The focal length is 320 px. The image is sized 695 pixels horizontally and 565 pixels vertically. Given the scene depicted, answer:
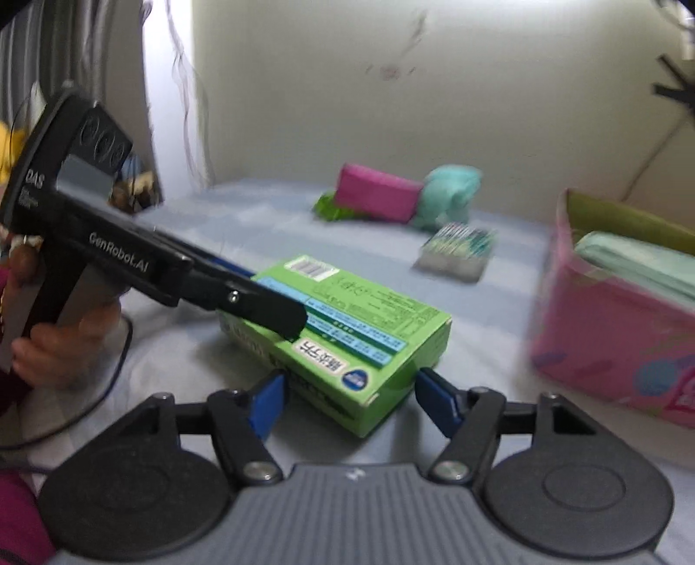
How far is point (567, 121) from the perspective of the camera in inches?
12.69

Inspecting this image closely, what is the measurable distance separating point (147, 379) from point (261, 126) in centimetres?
62.6

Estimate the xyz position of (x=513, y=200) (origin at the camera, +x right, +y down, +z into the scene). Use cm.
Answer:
(23.8, -14.7, 42.4)

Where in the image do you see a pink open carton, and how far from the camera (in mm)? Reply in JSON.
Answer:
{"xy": [616, 330], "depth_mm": 123}

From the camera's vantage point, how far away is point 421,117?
441mm

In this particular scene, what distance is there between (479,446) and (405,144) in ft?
1.657

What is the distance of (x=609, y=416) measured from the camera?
126mm

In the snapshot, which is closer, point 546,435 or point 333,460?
point 546,435

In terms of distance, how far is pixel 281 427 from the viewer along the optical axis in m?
0.144

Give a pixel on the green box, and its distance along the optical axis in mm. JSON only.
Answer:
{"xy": [347, 321], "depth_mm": 132}

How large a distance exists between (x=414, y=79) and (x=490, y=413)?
0.504 meters

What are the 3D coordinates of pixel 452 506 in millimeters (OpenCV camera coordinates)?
(16, 35, 44)

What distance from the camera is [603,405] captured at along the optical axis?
13.2cm

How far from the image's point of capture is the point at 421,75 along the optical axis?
0.404 metres

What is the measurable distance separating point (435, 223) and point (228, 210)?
32.5 cm

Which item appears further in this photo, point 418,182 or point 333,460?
point 418,182

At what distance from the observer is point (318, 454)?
0.429 feet

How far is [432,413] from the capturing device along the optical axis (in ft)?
0.374
